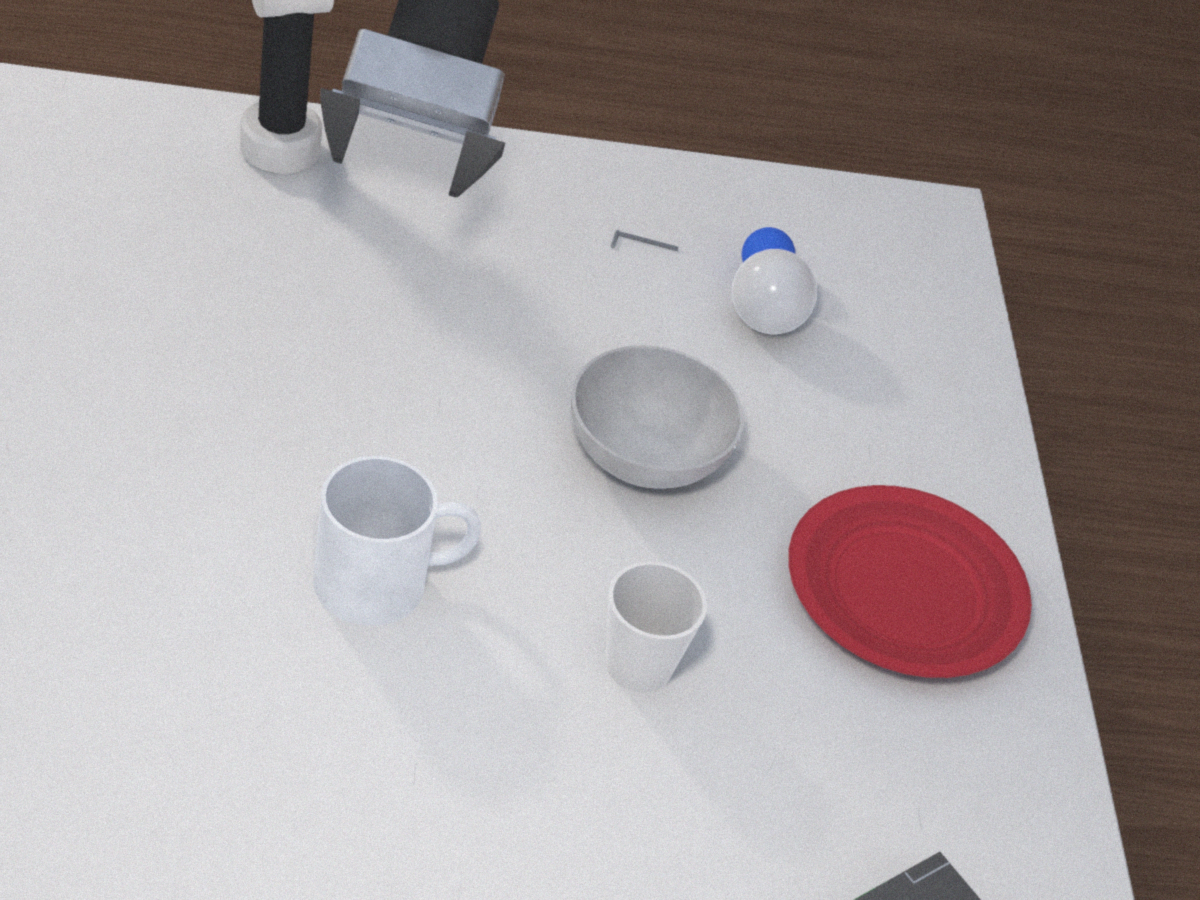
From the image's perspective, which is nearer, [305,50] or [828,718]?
[828,718]

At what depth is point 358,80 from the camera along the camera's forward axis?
1.479m

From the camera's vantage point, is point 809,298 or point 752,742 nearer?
point 752,742

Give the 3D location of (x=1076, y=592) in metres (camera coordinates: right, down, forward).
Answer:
(0.587, 0.176, 2.512)

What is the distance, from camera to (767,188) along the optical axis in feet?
6.193

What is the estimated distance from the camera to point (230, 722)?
4.536 feet

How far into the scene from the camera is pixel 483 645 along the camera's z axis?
146.4cm

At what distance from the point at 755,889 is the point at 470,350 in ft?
1.744

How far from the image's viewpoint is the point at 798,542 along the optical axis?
5.130 ft

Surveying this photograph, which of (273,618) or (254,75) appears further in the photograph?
(254,75)

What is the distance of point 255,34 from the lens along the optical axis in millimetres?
3022

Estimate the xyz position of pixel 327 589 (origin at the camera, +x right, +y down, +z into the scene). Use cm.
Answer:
(-19.4, 9.9, 144.9)

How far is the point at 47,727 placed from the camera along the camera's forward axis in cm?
135.6

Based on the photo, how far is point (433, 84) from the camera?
1.487 metres

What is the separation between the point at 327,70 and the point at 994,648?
1.769 metres

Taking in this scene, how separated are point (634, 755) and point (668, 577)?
0.128m

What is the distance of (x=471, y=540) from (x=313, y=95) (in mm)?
1615
